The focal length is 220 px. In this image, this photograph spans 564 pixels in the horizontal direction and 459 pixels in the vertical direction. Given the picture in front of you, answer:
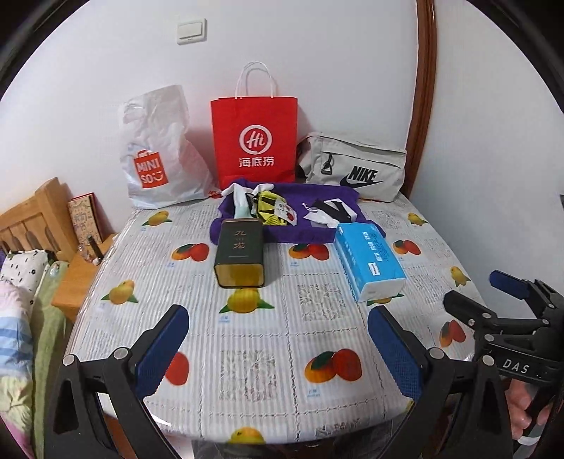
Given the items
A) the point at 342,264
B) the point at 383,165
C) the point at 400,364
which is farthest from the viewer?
the point at 383,165

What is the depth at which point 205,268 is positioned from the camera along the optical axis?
39.6cm

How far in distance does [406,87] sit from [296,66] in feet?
1.40

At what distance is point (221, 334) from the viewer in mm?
297

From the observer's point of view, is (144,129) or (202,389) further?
(144,129)

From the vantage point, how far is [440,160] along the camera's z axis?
57.7cm

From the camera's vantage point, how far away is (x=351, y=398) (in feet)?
0.74

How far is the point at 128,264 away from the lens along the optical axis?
0.39 m

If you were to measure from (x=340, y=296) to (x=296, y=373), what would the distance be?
0.16m

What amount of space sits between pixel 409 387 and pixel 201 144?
73.4cm

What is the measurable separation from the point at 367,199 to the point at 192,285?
1.817ft

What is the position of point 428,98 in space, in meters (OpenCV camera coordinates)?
(0.557, -0.543, 0.515)

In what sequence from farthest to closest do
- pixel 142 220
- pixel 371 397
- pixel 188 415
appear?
pixel 142 220 > pixel 371 397 > pixel 188 415

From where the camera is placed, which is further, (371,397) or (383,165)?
(383,165)

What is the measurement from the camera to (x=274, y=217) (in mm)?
468

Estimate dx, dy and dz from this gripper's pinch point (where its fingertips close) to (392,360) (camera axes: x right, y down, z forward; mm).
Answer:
(52, 18, -52)

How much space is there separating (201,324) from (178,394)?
0.12 metres

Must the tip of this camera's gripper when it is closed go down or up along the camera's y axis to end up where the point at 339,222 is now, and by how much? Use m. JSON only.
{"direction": "up", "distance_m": 0.086}

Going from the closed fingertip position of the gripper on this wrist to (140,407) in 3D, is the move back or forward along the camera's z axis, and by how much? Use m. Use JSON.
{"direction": "back", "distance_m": 0.090}

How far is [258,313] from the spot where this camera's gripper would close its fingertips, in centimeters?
21.4

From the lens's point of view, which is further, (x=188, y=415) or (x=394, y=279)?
(x=394, y=279)

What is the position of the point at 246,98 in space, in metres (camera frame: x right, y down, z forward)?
(-0.082, -0.371, 0.453)

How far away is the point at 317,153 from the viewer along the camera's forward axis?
22.83 inches

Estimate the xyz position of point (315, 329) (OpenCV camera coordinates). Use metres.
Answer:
(0.056, 0.128, 0.310)

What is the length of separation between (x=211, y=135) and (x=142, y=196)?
0.29m

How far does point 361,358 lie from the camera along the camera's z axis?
273 mm

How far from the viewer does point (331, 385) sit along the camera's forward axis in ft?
0.80
